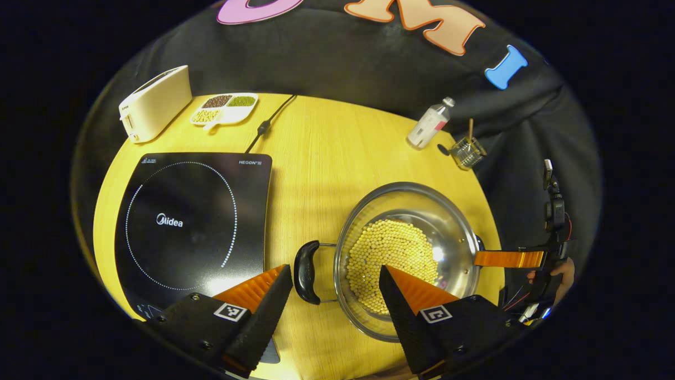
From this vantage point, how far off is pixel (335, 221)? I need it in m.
0.274 metres
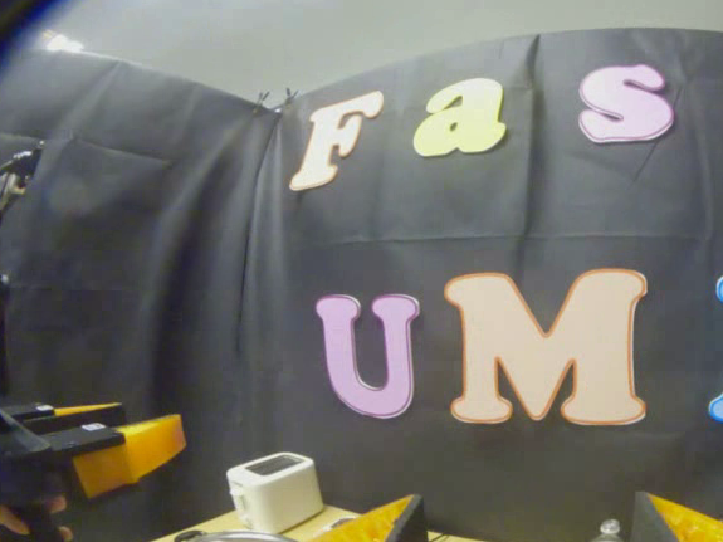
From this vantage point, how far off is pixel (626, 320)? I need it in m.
0.580 metres
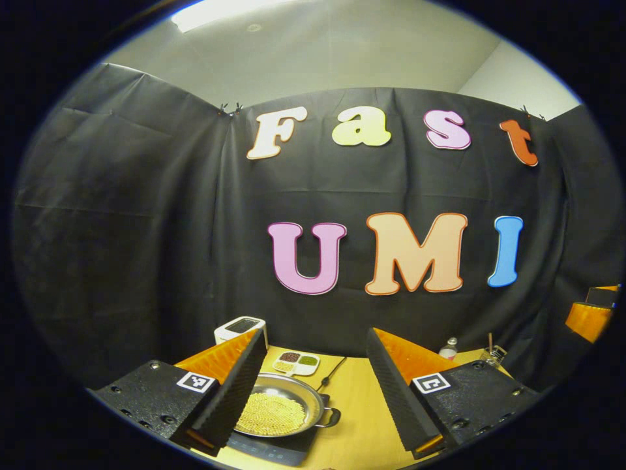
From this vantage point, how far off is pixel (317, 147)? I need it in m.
0.763 metres
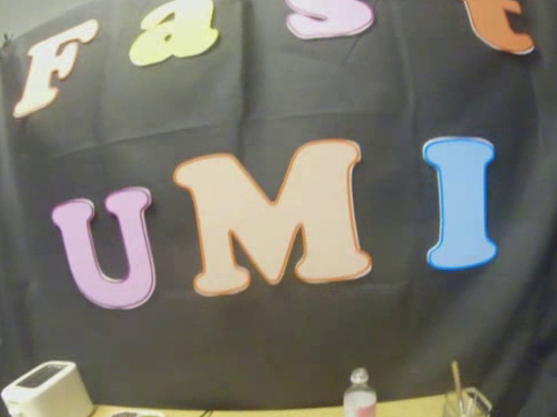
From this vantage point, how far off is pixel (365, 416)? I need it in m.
0.540 metres
